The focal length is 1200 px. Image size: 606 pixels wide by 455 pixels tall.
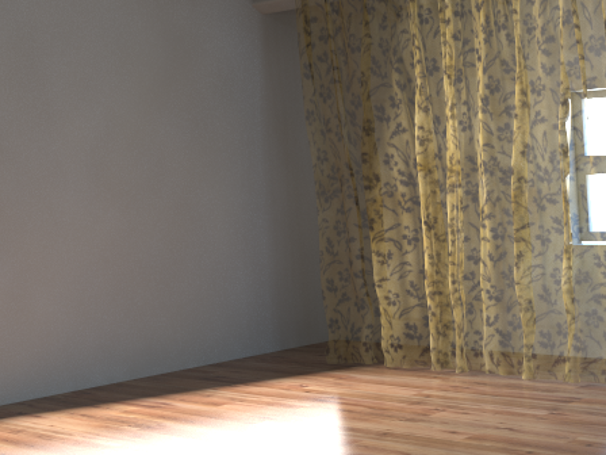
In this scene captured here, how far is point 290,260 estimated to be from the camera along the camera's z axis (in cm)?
838

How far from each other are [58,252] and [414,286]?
10.9 meters

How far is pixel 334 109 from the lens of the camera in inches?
720

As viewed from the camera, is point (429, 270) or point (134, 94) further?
point (429, 270)

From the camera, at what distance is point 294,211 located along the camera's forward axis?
8.42m

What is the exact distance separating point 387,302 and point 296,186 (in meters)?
17.7

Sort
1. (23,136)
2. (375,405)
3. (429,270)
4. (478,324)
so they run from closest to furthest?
(375,405)
(23,136)
(478,324)
(429,270)

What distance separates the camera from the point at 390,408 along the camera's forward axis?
6.08 m

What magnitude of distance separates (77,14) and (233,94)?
1381 millimetres

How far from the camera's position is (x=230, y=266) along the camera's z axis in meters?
7.92

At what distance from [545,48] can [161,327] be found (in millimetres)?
9430

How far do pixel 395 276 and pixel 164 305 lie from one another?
402 inches

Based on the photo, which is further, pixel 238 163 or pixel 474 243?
pixel 474 243

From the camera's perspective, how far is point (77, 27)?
695 centimetres

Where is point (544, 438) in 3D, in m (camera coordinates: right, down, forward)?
(1.02, 0.89, 5.30)

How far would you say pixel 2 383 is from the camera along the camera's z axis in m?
6.54

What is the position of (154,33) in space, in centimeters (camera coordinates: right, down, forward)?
(-93, -122, 742)

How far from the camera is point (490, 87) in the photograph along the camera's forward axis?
1614 cm

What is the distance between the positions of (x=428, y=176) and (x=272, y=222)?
16.9m

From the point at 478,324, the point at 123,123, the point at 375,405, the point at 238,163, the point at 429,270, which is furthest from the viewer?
the point at 429,270

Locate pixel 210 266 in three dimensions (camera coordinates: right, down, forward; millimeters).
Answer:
(-601, 248, 7778)

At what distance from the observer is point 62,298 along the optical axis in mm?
6859

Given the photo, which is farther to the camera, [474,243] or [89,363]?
[474,243]
